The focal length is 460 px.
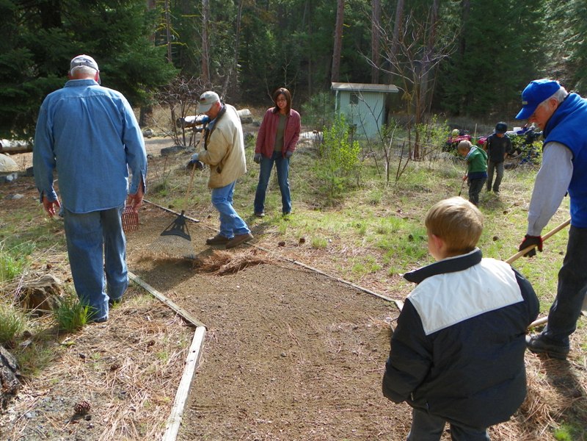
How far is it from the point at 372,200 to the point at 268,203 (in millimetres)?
1985

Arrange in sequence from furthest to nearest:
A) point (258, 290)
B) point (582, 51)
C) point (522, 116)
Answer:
point (582, 51) → point (258, 290) → point (522, 116)

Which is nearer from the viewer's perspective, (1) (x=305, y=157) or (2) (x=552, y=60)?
(1) (x=305, y=157)

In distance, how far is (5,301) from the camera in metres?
3.51

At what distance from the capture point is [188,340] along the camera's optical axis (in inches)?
140

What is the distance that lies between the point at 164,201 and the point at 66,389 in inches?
224

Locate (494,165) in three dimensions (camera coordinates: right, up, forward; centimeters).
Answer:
(412, 113, 936)

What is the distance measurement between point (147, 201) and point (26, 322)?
4.88 m

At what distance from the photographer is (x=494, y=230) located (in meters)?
6.89

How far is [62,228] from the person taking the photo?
6.47m

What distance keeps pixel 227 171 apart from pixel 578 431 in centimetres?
415

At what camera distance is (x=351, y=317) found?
13.2 ft

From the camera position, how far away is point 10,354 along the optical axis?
2916 millimetres

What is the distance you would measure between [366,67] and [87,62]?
3211 centimetres

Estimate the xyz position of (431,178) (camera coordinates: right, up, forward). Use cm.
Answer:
(312, 96, 1038)

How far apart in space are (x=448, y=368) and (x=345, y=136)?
7820mm

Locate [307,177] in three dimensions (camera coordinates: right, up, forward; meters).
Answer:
(0.32, 0.95, 10.12)

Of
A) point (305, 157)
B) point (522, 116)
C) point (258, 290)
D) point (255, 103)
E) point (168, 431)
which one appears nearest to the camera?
point (168, 431)

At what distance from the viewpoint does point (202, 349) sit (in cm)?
348

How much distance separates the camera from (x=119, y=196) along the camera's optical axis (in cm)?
364

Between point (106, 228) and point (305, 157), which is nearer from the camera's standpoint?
point (106, 228)

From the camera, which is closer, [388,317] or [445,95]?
[388,317]

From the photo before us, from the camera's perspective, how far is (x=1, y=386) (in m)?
2.62
